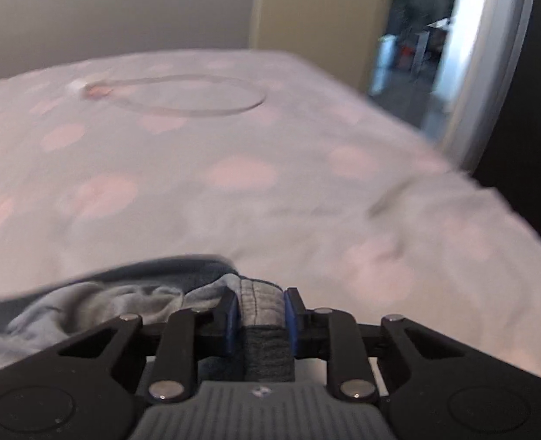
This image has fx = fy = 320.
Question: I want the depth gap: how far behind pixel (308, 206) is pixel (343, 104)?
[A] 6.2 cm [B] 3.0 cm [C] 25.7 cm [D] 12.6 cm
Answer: C

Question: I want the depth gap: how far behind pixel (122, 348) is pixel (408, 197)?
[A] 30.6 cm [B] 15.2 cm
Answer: A

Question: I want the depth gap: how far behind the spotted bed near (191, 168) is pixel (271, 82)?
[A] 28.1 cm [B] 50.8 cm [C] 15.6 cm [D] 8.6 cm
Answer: A

